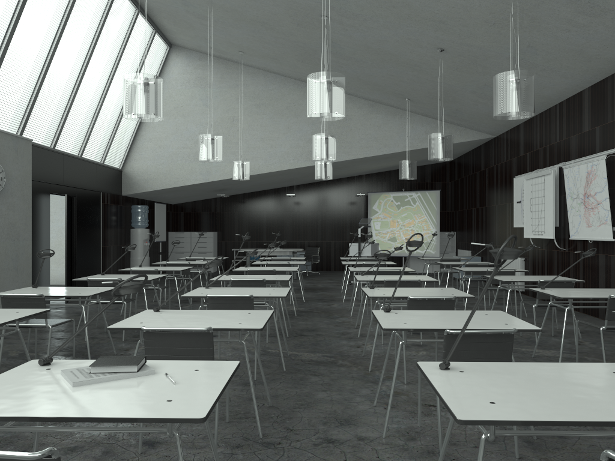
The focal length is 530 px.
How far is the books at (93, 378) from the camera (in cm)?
205.9
